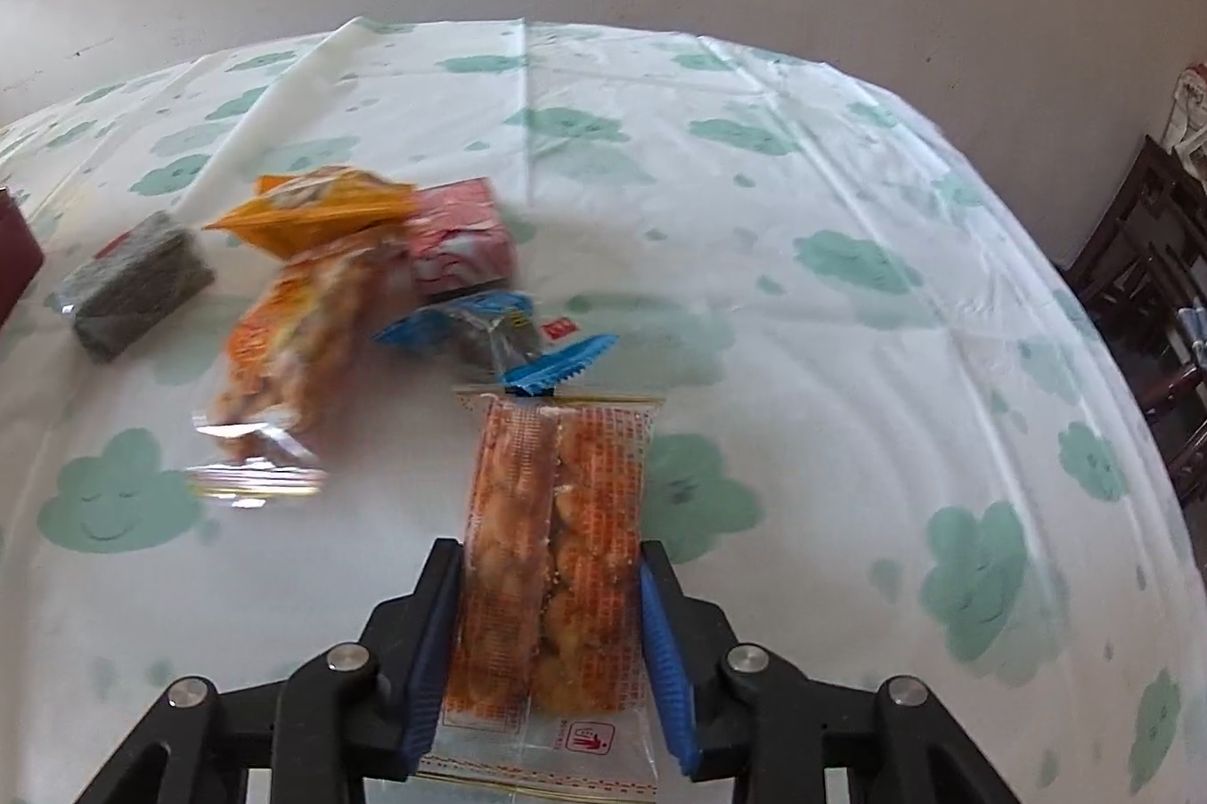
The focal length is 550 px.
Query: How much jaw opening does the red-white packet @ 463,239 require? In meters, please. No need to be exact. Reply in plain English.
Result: The real-world width of the red-white packet @ 463,239 is close to 0.03 m.
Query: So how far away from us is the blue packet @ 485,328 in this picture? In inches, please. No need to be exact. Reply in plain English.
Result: The camera is separated from the blue packet @ 485,328 by 6 in.
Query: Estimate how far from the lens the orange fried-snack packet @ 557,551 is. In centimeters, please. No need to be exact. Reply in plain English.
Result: The estimated depth of the orange fried-snack packet @ 557,551 from the camera is 11 cm.
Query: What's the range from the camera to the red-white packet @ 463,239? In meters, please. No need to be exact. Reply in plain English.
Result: From where the picture was taken, the red-white packet @ 463,239 is about 0.16 m away.
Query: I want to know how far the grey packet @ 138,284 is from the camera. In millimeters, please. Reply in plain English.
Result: The camera is separated from the grey packet @ 138,284 by 157 mm.
